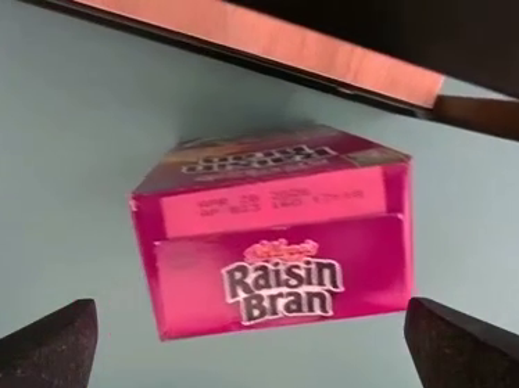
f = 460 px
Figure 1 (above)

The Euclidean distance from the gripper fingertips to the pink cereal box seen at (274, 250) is 2 cm.
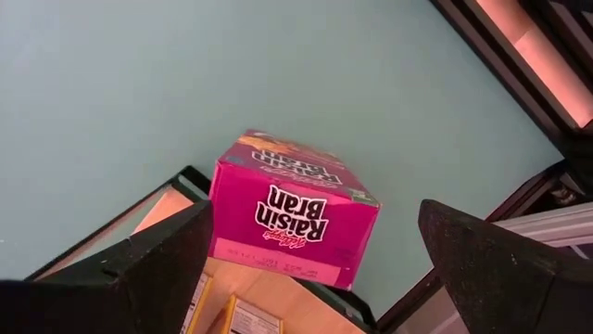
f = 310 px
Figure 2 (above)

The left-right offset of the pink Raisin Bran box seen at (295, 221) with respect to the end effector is 1 cm left.
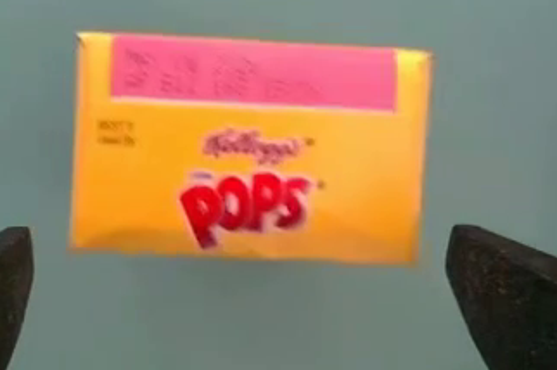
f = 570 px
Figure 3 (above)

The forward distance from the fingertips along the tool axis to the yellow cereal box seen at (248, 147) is 1 cm.
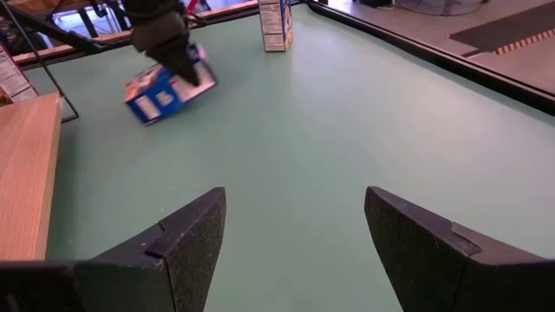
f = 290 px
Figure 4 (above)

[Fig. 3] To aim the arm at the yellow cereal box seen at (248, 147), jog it 0 cm left and 2 cm up.
